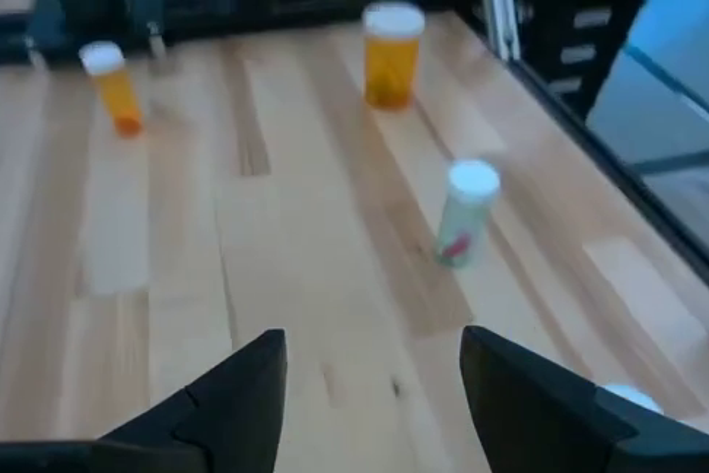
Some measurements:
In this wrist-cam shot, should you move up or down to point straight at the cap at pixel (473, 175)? up
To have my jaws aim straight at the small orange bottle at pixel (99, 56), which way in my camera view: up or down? up
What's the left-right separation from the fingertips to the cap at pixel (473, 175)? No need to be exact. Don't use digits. right six centimetres
